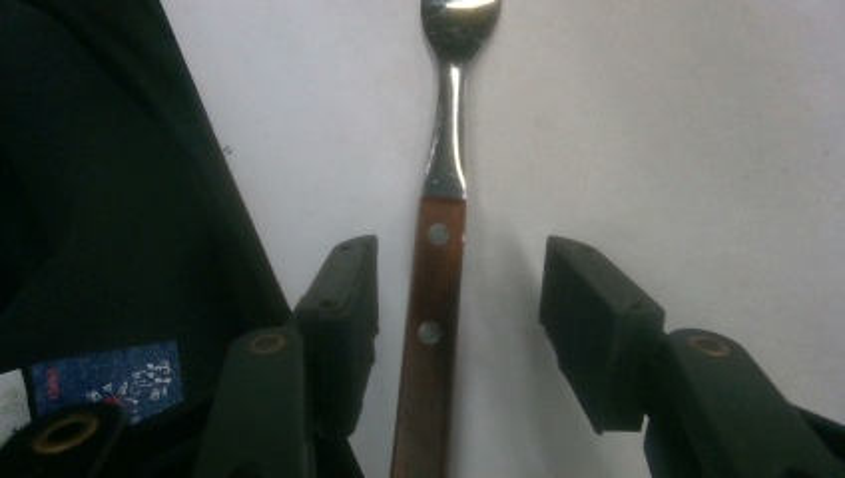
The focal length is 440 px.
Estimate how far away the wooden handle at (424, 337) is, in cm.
12.6
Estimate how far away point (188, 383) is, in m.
0.137
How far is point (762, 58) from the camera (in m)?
0.119
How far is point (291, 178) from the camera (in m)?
0.135
